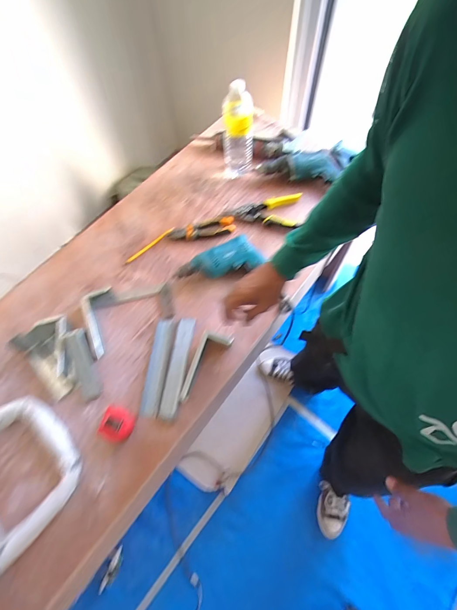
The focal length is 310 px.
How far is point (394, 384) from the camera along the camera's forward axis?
0.366 metres

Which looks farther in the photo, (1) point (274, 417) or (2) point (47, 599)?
(1) point (274, 417)

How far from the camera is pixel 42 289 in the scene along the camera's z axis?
80.4cm

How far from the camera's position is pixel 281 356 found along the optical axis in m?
1.382

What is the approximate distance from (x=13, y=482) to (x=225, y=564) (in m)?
0.869

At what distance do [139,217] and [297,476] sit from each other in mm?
1113

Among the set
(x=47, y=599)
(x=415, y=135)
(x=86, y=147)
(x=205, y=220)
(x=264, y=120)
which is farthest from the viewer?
(x=86, y=147)

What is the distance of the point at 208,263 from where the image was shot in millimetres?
763

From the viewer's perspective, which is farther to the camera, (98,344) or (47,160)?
(47,160)

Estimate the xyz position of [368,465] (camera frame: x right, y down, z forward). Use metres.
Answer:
(0.310, 0.356, 0.686)

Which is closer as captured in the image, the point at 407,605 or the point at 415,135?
the point at 415,135

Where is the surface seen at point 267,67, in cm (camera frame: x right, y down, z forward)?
(14.4, -88.8, 115.6)

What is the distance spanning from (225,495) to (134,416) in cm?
74.5

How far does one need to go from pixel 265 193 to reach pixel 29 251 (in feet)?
4.080

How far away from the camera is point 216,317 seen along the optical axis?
2.464 feet

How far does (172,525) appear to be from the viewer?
1.177m

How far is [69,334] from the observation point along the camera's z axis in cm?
68.5

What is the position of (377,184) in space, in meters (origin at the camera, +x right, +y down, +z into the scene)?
(0.224, -0.181, 0.464)

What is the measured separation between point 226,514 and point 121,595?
1.420 ft

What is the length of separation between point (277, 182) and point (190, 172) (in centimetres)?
27.2

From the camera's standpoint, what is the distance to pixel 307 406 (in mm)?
1323

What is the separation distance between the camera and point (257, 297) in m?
0.585

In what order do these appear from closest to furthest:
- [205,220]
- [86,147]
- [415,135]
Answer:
1. [415,135]
2. [205,220]
3. [86,147]
